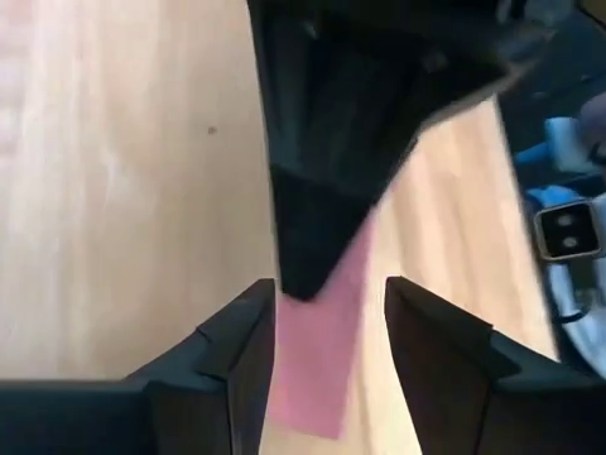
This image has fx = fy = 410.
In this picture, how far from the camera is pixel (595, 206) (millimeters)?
325 millimeters
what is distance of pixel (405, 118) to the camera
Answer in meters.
0.083 meters
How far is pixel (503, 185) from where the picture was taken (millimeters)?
354 millimeters
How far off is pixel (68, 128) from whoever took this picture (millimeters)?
139 millimeters
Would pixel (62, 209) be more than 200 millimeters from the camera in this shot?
no
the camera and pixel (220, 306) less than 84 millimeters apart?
no
